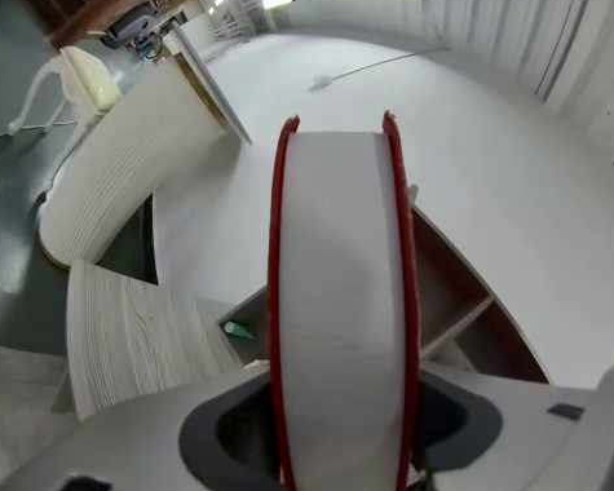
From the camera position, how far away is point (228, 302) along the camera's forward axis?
63.6cm

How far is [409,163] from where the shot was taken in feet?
2.245

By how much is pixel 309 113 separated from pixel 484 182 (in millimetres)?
933

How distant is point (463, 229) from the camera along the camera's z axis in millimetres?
514

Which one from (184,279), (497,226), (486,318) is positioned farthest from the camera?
(184,279)

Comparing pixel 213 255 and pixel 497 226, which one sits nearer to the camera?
pixel 497 226

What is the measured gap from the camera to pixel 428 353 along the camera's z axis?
303 millimetres

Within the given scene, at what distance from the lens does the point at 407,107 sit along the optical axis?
848 millimetres

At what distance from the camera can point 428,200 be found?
591 millimetres

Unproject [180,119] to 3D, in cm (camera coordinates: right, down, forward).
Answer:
(-40.5, -40.5, 53.1)

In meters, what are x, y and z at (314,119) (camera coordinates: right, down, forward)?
(0.028, -0.673, 0.966)

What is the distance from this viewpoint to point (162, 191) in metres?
1.108

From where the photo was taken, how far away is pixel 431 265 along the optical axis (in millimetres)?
484

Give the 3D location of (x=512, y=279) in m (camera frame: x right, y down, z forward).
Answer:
(0.619, 0.086, 0.399)

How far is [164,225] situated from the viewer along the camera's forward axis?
936 millimetres

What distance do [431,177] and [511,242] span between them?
0.365 meters

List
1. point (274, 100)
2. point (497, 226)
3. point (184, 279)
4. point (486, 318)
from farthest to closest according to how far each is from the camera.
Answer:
point (274, 100), point (184, 279), point (497, 226), point (486, 318)

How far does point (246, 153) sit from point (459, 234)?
102.8 cm

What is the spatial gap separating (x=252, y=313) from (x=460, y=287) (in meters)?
0.569

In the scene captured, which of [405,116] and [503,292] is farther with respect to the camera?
[405,116]

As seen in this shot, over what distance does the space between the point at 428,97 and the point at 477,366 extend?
4.290ft

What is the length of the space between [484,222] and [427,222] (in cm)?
29.0
